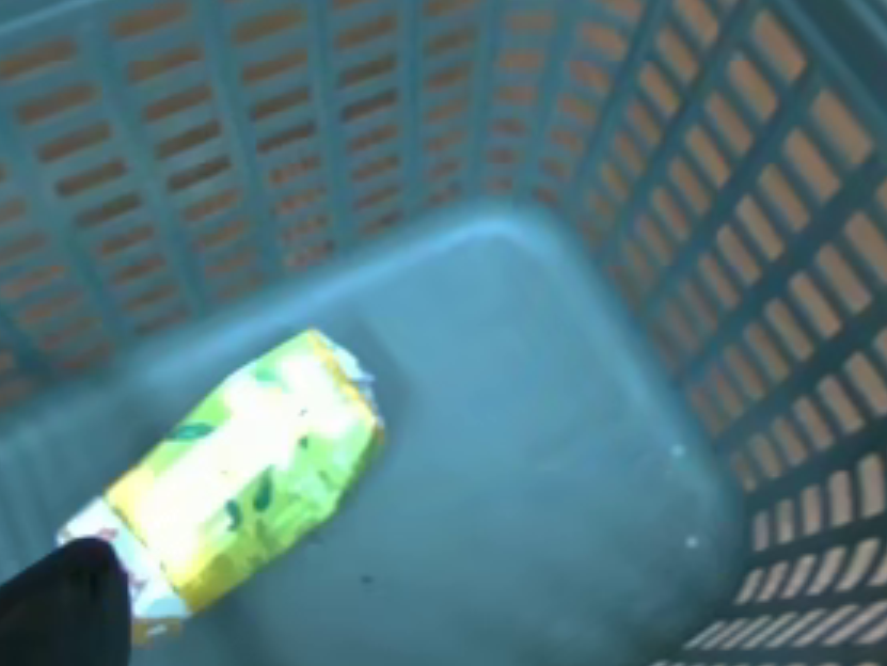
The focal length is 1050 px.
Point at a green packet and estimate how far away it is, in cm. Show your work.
Pixel: (260, 462)
Edges: (182, 419), (284, 551)
Apparent span = √((284 - 182)² + (551 - 419)²) = 167 px
Real span ≈ 7.0 cm
Depth = focal length × real span / apparent span = 1050 × 7.0 / 167 = 44.0 cm
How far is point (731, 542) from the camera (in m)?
0.467
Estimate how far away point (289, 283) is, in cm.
49.8
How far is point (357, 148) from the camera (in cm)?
44.1
